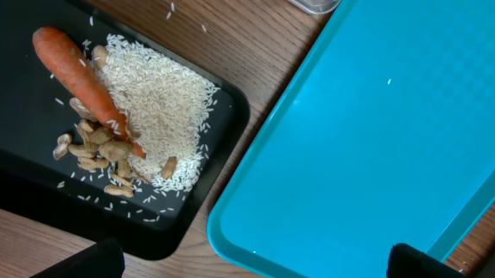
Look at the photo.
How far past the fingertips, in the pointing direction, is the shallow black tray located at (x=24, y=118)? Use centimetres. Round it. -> 17
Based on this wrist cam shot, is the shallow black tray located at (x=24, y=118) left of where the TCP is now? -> Yes.
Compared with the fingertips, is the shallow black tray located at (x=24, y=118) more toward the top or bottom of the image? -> Top.
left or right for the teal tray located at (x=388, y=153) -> right
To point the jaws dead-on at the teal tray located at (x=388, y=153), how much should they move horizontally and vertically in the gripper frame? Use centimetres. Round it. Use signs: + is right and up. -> (15, -6)
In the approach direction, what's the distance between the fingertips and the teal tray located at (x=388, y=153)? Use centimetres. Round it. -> 21
